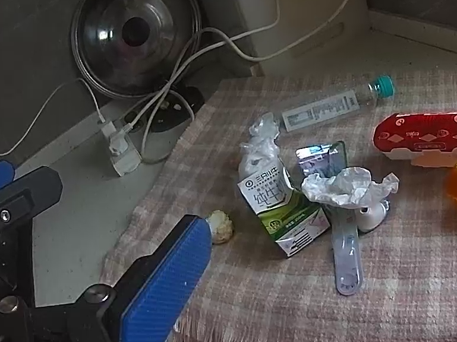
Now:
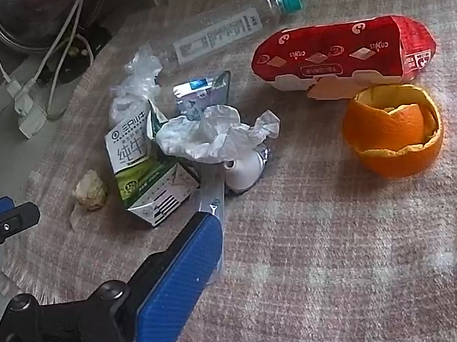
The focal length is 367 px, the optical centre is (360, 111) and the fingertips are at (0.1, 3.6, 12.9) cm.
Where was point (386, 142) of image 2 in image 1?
out of view
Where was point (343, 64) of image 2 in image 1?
[447, 143]
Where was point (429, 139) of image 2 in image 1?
out of view
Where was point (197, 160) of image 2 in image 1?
[340, 206]
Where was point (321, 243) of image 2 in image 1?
[435, 263]
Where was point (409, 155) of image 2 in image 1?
out of view
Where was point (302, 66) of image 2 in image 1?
[416, 143]
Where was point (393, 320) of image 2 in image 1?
out of view
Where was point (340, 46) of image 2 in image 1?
[445, 130]
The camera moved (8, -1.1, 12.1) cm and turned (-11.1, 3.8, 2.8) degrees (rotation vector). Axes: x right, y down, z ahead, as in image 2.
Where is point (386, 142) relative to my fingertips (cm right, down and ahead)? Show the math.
Same point in image 1: out of view, so can't triangulate
Depth by eye ~ 24.0 cm
Right of the camera = (x - centre x) * depth / focal length = (386 - 360) * 24.0 / 367 = 1.7 cm
Down from the camera = (y - centre y) * depth / focal length = (142 - 111) * 24.0 / 367 = 2.0 cm
Offset = (right, down, depth) - fingertips = (1.7, 2.0, 24.0) - (0.1, 3.6, 12.9) = (1.6, -1.6, 11.1) cm
If I closed now, would that point be between the fingertips? no
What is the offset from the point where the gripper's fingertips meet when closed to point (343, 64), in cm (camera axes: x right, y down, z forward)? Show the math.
Same point in image 1: (447, 143)
Lens distortion: small
Corrected for the turn = (447, 143) rotated by (11.1, -3.8, -2.8) degrees = (422, 68)
Disparity in x = 422 - 343 = 79 px
Pixels from centre = 422 - 360 = 62 px
Depth = (focal length * move right - pixels from centre * move ahead) / disparity = (367 * 8 - 62 * 12.1) / 79 = (2936 - 750.2) / 79 = 2185.8 / 79 = 27.7 cm
Right of the camera = (x - centre x) * depth / focal length = (343 - 360) * 27.7 / 367 = -1.3 cm
Down from the camera = (y - centre y) * depth / focal length = (64 - 111) * 27.7 / 367 = -3.5 cm
Offset = (right, down, depth) - fingertips = (-1.3, -3.5, 27.7) - (0.1, 3.6, 12.9) = (-1.4, -7.1, 14.8) cm
If I closed now, would that point be between the fingertips? no
